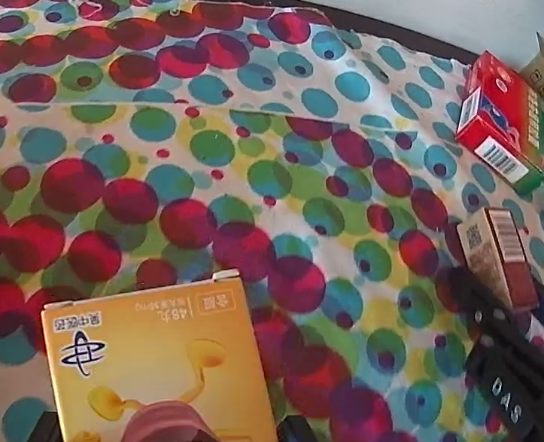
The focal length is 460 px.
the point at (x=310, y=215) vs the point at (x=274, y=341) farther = point at (x=310, y=215)
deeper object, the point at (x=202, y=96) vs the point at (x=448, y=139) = point at (x=448, y=139)
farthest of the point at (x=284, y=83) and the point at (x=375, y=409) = point at (x=284, y=83)
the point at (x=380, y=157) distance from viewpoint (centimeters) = 28.1
